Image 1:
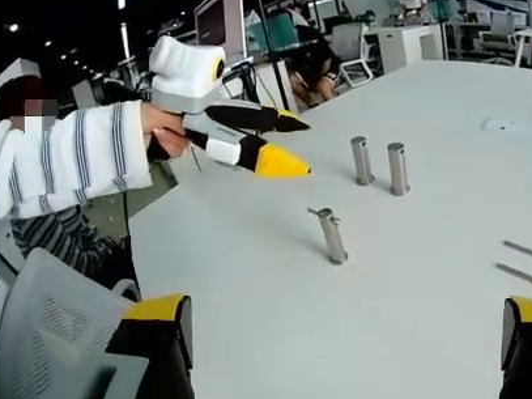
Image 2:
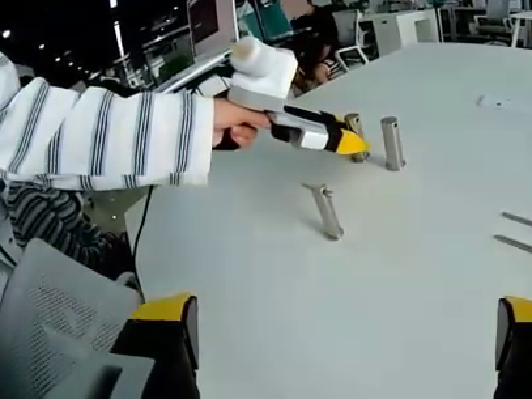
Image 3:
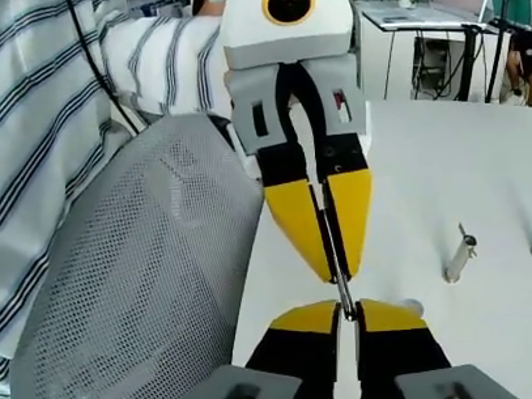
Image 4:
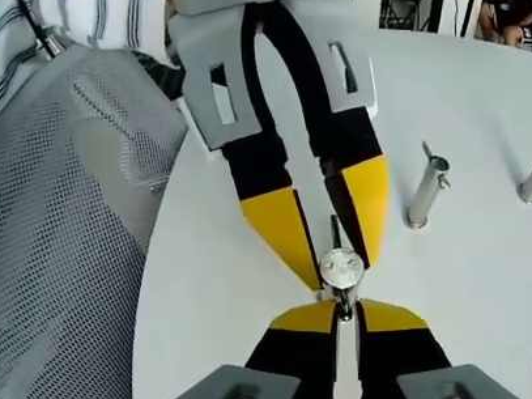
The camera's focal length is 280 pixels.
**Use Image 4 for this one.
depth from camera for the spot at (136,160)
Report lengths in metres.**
0.262 m

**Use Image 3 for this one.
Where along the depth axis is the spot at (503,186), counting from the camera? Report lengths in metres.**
0.283 m

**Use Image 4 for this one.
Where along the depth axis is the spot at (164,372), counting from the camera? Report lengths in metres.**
0.154 m

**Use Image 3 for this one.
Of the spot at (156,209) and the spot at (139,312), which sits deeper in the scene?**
the spot at (156,209)

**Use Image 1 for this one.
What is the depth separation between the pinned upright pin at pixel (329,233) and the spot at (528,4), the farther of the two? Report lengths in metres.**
1.825 m

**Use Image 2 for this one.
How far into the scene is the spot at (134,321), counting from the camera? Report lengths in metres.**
0.091 m

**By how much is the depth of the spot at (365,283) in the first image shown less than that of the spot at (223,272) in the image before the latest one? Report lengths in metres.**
0.081 m

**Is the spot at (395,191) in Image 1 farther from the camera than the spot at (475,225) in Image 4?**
yes

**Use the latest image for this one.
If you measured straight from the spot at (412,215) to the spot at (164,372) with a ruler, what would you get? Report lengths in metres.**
0.210 m

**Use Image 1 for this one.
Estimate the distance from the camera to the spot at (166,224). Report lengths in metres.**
0.462 m

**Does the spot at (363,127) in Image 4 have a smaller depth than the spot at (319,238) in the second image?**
yes

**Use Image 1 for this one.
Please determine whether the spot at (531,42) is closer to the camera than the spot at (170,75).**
no

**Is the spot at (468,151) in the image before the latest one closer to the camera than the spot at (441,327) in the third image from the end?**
no

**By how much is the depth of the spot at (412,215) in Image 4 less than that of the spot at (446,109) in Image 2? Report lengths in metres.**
0.200 m

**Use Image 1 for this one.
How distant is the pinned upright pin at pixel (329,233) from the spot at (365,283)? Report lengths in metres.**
0.058 m

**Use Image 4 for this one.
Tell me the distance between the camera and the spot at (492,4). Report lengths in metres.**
1.169 m

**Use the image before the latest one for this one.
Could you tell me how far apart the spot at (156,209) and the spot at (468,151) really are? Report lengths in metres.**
0.452 m

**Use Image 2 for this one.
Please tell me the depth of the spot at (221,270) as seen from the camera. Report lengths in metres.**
0.296 m

